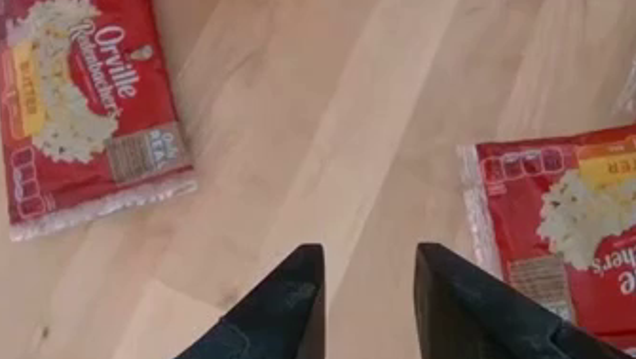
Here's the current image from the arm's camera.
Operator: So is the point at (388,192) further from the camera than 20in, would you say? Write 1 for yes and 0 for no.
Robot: 0
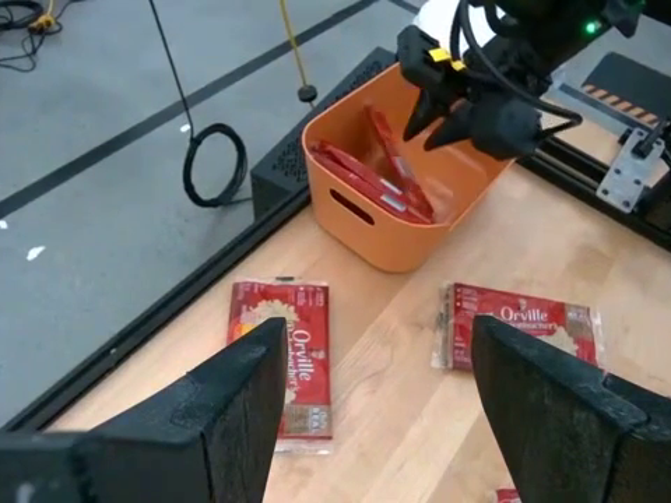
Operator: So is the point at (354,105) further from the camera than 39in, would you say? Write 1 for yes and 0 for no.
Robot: 0
